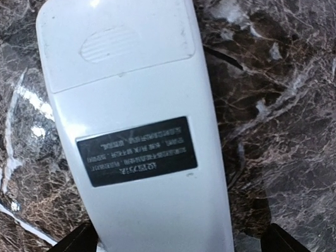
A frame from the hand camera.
- hmm, the remote control at (x=134, y=102)... left of my hand or right?
= left
- Estimate how far from the lens the remote control at (x=134, y=102) is. I need it in centimetres. Leave out the unit.
= 6.3
